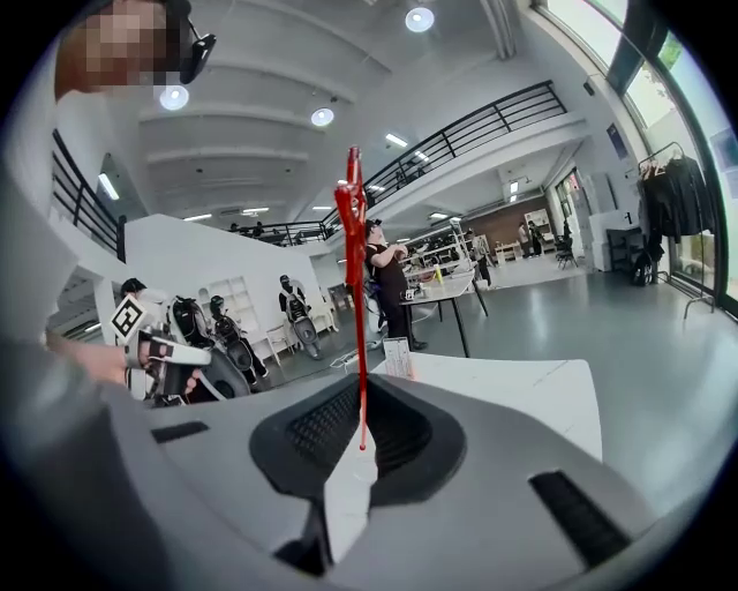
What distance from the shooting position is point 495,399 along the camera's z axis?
1.090ft

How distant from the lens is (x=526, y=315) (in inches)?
70.89

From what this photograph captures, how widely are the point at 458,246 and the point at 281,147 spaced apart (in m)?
6.329

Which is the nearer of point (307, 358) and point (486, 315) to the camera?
point (486, 315)

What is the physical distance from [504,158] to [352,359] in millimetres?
4344

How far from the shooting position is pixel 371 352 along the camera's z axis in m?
2.472

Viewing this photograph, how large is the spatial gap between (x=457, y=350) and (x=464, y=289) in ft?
2.533

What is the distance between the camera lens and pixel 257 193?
6222 millimetres

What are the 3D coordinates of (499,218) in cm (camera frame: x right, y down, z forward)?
(456.8, -250.4, 488.8)

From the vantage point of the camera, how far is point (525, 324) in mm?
1634

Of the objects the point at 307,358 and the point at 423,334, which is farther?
the point at 307,358

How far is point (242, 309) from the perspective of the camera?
305.5cm

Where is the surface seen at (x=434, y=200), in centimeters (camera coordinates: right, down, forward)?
(175.6, -238.7, 409.3)

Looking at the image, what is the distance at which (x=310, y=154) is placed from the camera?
532.2cm

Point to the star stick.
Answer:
(355, 290)

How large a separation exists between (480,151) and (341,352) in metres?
4.473

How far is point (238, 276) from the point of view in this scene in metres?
3.097

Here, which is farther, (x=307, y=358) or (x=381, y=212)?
(x=381, y=212)
